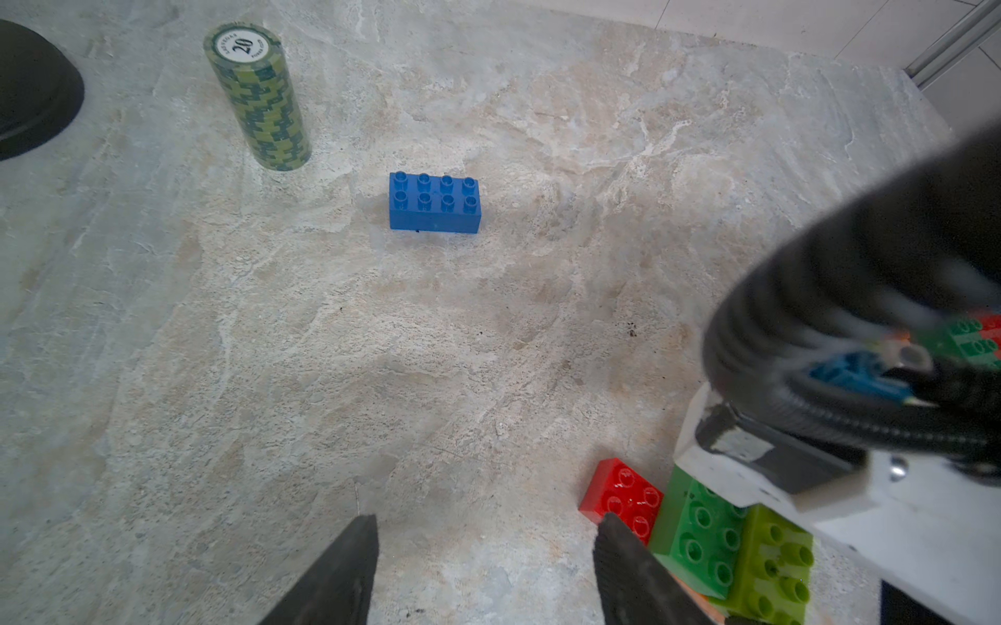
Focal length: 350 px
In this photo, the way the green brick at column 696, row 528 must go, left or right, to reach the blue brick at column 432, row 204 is left.
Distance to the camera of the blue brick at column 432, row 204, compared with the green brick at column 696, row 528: farther.
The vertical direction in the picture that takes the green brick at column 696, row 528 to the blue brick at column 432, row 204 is up.
